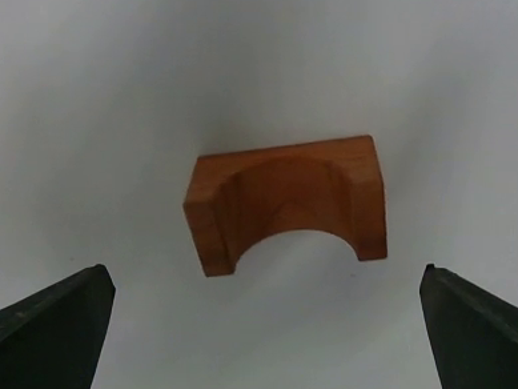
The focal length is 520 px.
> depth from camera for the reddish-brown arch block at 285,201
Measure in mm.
It's about 176mm away.
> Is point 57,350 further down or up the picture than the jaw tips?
Point 57,350 is further down in the picture.
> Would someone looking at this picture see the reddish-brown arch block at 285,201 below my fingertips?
No.
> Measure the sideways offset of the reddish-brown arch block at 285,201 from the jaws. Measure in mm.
Should be 6mm right.
